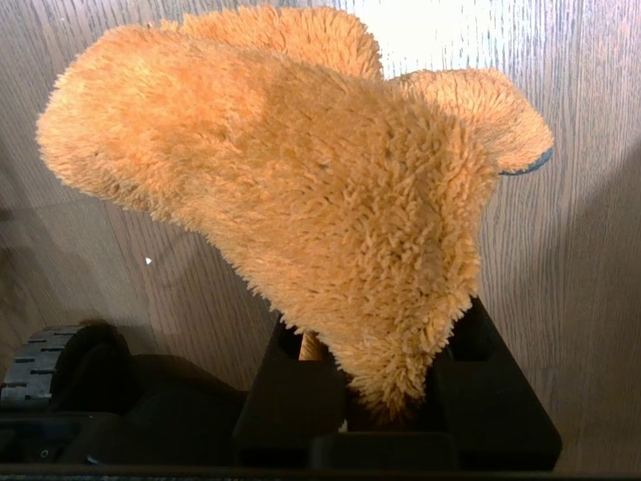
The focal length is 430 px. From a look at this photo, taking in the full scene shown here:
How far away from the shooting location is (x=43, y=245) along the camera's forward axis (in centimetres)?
47.4

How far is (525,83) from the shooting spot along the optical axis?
1.276 ft

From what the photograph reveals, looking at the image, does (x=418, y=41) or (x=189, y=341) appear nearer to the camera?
(x=418, y=41)

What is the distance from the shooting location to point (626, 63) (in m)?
0.383

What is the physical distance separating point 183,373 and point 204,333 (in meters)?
0.071

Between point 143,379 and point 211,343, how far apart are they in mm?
104

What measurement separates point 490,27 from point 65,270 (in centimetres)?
49.7

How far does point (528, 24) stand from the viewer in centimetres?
36.9

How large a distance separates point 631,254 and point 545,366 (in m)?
0.168

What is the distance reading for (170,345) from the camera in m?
0.522

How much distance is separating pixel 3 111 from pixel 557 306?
61.1 centimetres

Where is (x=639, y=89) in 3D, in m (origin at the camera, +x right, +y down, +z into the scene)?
(0.302, -0.142, 0.392)

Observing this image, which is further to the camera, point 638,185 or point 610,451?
point 610,451

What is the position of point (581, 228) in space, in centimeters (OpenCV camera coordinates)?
(27.9, -1.2, 44.8)

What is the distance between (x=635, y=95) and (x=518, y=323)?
0.871 feet

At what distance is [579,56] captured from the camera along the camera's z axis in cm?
37.9

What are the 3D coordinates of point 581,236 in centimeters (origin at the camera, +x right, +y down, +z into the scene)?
(28.1, -0.5, 45.2)

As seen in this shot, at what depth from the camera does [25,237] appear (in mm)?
471

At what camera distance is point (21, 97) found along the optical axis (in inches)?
16.10

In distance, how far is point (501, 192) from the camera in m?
0.433
